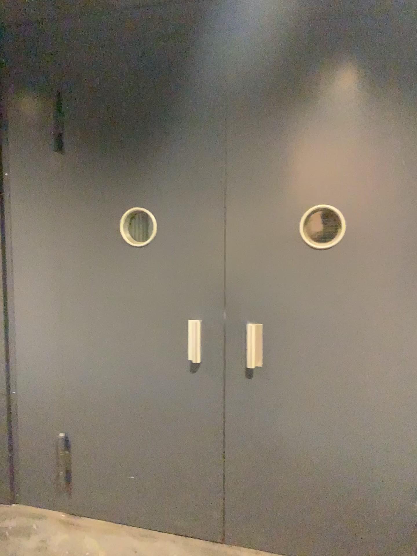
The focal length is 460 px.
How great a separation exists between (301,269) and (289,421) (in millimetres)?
709

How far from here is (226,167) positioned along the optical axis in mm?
2135

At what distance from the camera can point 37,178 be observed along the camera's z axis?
2424mm

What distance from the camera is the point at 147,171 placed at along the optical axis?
2244 mm

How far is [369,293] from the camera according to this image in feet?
6.57

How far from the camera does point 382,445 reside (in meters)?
2.04

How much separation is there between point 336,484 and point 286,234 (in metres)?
1.16

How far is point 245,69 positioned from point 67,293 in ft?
4.61

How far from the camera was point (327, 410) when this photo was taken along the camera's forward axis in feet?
6.86

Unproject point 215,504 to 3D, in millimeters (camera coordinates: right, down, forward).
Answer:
(28, 1119, 2275)

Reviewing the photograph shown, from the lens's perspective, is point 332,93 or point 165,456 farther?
point 165,456

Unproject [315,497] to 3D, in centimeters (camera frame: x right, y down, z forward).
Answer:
(49, 102, 214)

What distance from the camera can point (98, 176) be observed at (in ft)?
7.61

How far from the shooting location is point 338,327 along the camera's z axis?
6.74 feet

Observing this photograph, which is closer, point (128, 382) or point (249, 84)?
point (249, 84)

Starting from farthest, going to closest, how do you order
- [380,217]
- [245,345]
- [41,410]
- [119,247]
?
[41,410]
[119,247]
[245,345]
[380,217]

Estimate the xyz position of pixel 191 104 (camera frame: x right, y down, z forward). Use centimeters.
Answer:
(-9, -80, 216)

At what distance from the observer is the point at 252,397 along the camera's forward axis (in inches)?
86.1

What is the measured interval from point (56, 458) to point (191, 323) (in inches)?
43.9

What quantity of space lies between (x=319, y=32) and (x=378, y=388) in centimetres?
156

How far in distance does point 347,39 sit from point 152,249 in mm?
1265

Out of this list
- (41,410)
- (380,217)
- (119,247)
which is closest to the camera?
(380,217)

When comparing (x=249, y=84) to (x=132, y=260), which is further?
(x=132, y=260)
